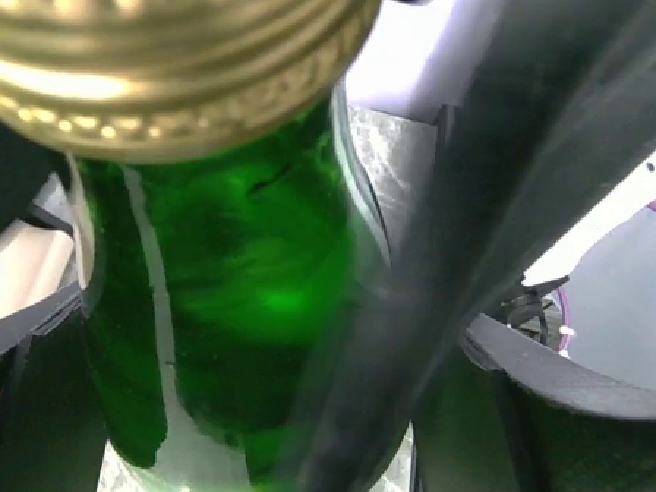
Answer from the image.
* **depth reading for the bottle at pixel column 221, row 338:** 0.085 meters
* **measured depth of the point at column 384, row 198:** 0.693 meters
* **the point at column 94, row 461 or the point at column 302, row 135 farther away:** the point at column 94, row 461
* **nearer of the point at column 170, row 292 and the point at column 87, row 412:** the point at column 170, row 292
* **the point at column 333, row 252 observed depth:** 0.083 meters
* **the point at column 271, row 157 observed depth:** 0.065 meters
